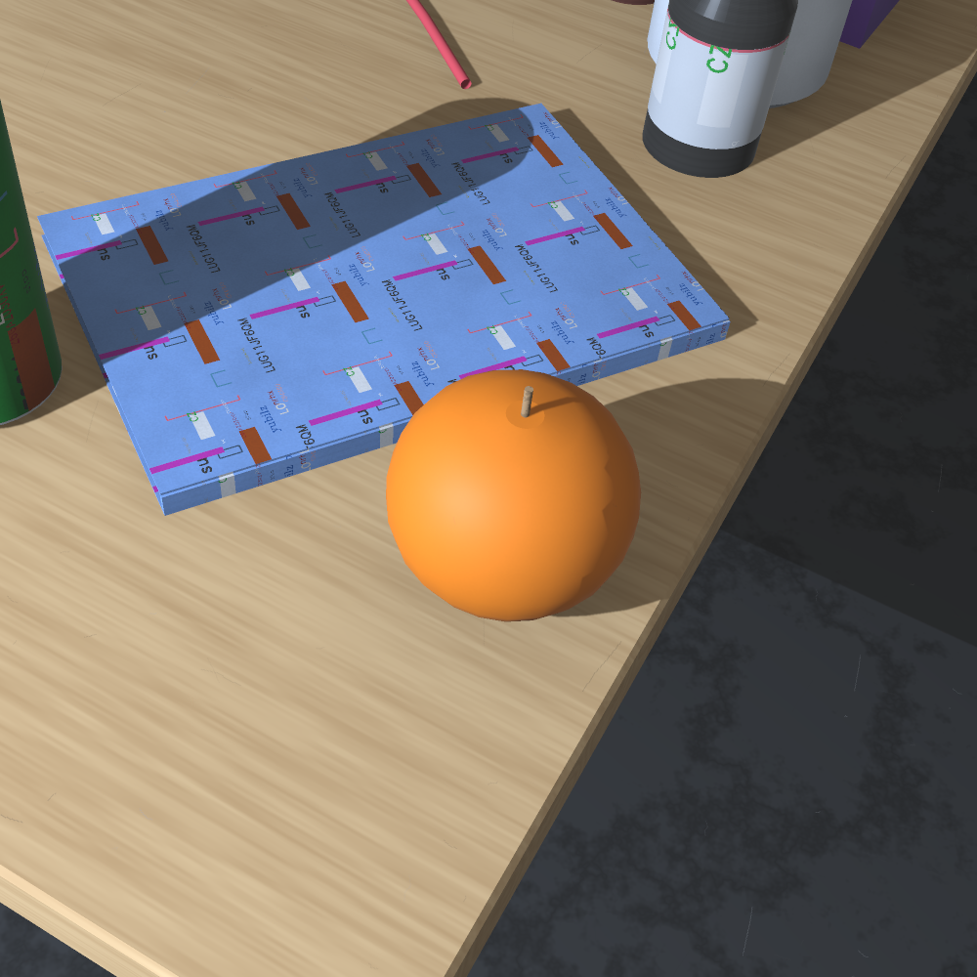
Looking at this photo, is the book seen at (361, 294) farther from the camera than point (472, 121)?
nope
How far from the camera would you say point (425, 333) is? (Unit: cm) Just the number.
47.5
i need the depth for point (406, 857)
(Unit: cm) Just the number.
35.6
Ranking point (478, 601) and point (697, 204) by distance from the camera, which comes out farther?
point (697, 204)
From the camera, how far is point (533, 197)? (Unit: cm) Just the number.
53.3
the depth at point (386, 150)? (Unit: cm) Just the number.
54.5
